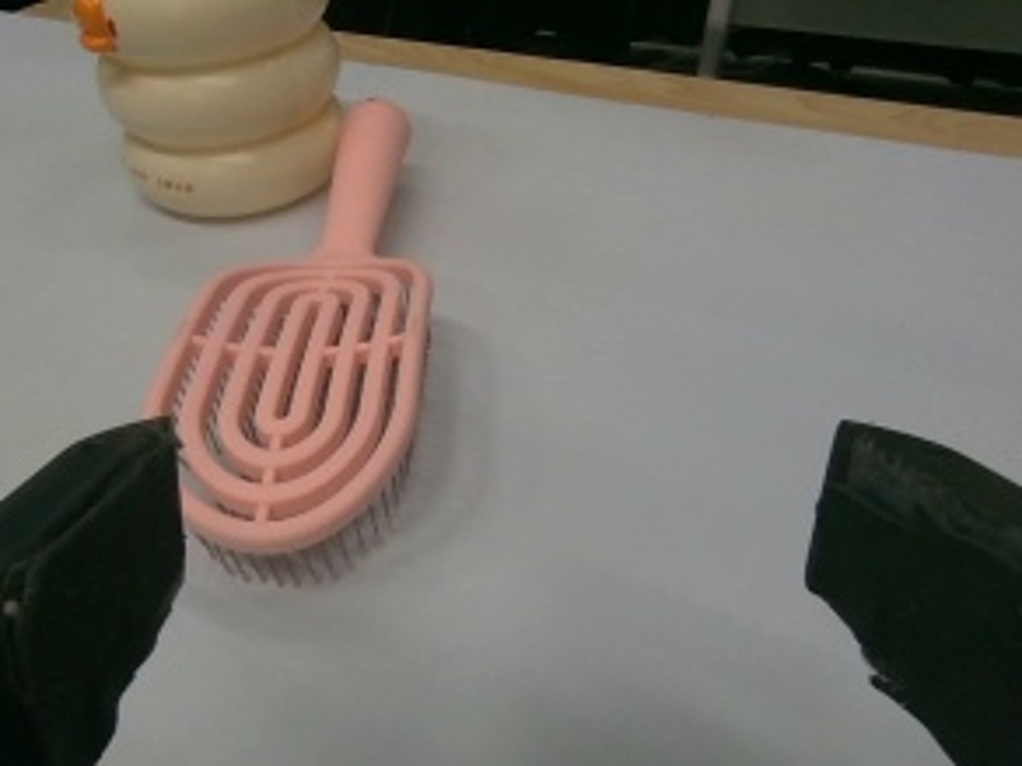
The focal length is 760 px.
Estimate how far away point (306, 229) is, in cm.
32.4
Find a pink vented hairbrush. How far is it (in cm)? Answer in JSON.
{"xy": [292, 365], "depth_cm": 21.5}
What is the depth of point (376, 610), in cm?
19.2
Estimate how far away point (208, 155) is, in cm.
30.9
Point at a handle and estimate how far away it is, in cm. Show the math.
Location: (376, 127)
Opposite edges: (335, 172), (393, 187)
Size in the image = sqrt((393 - 335)**2 + (187 - 172)**2) = 60 px
Real size ~ 2.3 cm
Distance = focal length * real size / size in the image = 760 * 2.3 / 60 = 29.1 cm
